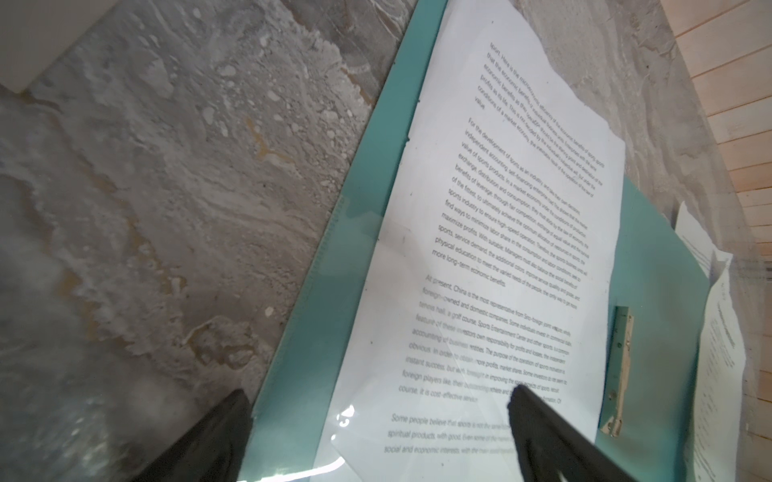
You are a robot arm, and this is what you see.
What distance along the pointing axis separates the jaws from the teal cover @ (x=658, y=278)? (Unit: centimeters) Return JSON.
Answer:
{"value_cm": 16.8}
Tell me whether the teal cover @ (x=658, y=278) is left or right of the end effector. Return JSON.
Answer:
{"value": "right"}
